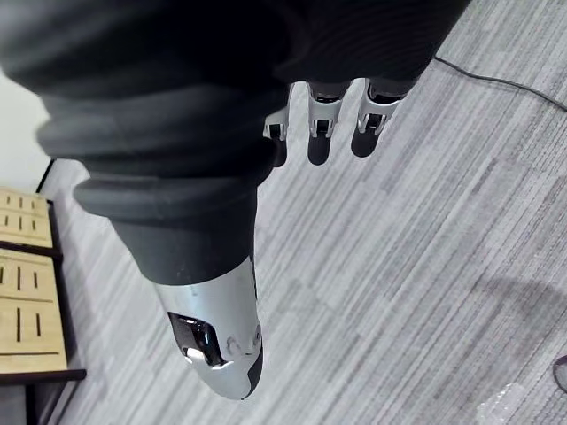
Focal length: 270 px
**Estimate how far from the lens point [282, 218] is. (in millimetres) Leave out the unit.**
907

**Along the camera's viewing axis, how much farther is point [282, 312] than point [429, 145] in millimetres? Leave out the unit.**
122

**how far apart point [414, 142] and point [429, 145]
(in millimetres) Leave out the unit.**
38

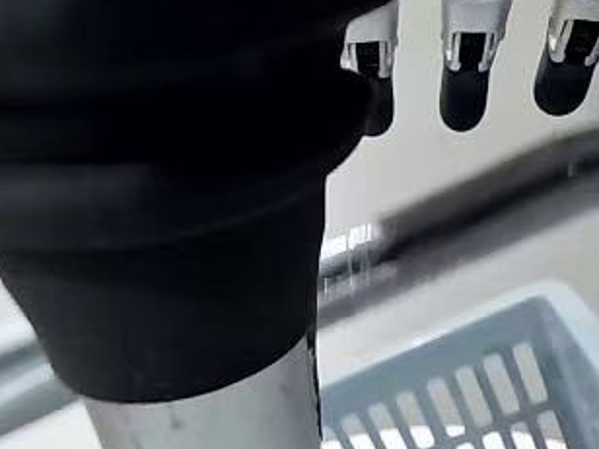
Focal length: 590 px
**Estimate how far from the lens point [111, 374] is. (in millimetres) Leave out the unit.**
74

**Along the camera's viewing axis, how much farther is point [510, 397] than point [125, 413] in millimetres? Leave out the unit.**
225

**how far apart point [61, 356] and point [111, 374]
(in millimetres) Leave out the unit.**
9

